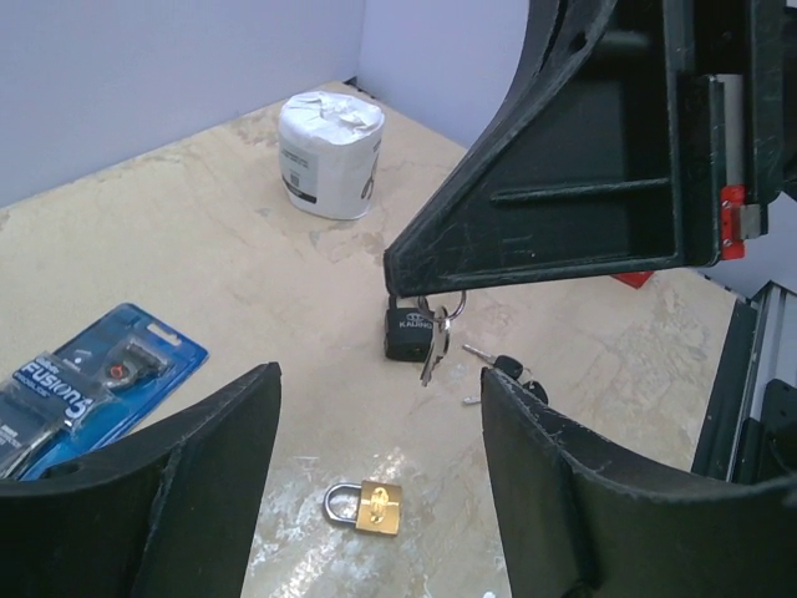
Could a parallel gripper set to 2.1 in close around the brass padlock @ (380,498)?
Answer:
yes
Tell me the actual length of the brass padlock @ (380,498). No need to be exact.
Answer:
approx. 2 in
